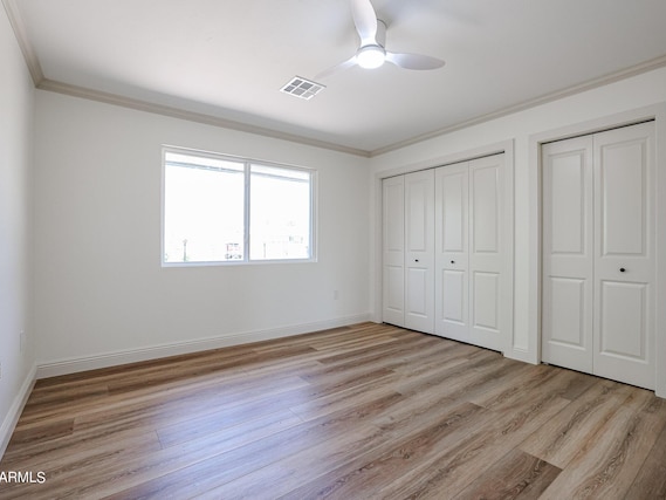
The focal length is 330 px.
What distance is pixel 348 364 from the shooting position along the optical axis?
3.22m

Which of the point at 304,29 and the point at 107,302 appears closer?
the point at 304,29

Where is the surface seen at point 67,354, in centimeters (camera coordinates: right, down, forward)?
(-233, 91, 296)

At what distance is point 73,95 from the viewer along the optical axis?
9.70ft

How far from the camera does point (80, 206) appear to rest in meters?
3.01

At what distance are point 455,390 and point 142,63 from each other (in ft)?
11.6

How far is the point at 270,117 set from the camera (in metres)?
3.69

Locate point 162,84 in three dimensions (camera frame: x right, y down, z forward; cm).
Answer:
(-148, -143, 292)

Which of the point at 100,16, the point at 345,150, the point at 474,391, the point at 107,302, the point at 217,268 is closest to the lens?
the point at 100,16

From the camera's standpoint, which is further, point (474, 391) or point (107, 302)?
point (107, 302)

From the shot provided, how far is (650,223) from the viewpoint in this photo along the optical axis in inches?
102

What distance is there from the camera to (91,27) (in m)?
2.17

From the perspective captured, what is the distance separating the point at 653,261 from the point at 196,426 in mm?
3549

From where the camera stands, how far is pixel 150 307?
335 centimetres

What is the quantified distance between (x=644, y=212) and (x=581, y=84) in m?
1.19

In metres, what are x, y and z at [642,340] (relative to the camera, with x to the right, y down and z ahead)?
(2.48, 0.72, 2.66)

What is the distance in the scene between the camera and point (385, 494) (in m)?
1.53

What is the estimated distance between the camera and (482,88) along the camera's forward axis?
297 centimetres

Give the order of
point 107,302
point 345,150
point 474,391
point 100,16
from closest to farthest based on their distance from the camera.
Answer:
point 100,16 → point 474,391 → point 107,302 → point 345,150

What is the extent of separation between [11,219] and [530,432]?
350 cm

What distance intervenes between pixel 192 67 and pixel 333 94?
3.94 ft

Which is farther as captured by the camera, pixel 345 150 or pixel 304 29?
pixel 345 150

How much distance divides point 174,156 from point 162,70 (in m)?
1.03
